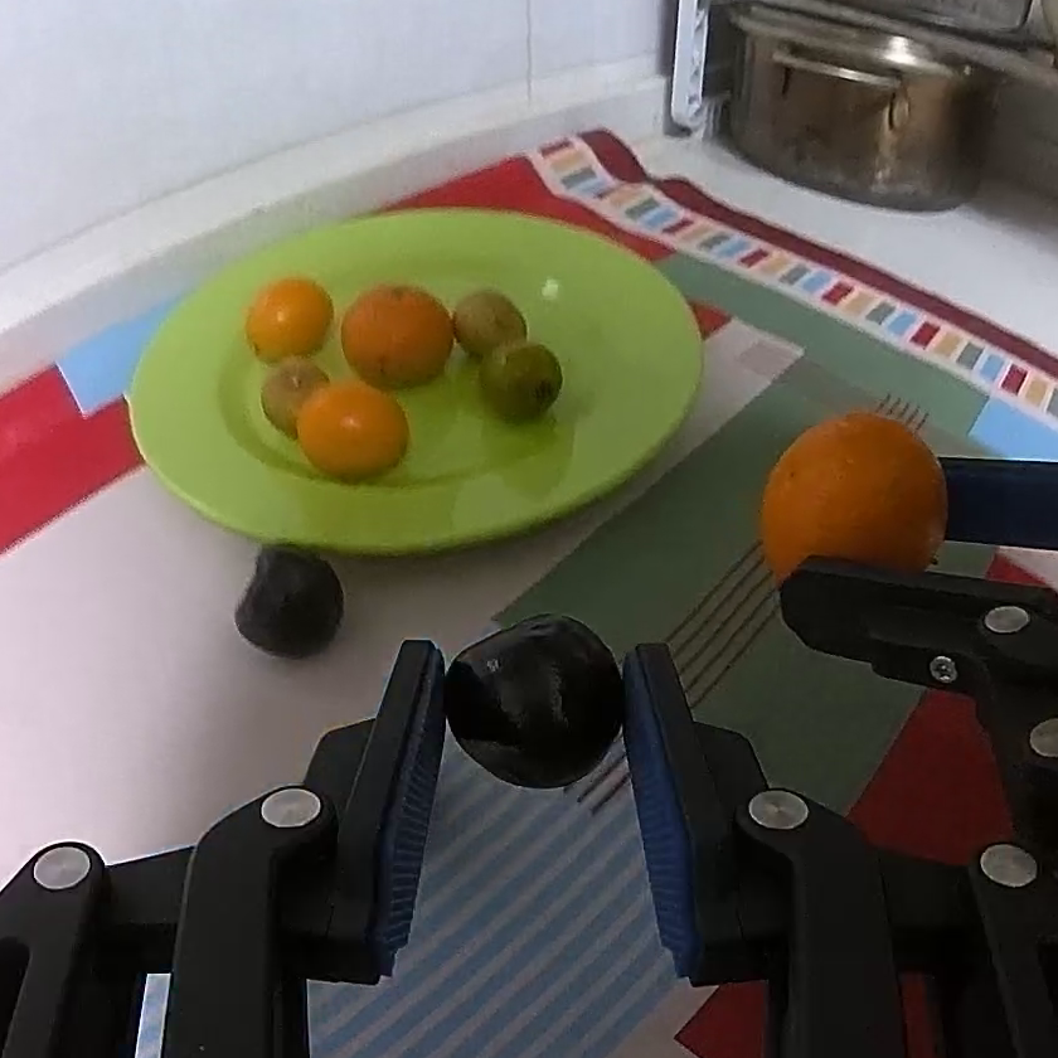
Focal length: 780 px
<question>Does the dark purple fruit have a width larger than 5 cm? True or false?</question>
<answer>False.</answer>
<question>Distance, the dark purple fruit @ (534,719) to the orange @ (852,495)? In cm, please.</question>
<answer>7.3</answer>
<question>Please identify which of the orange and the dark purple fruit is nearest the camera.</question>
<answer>dark purple fruit</answer>
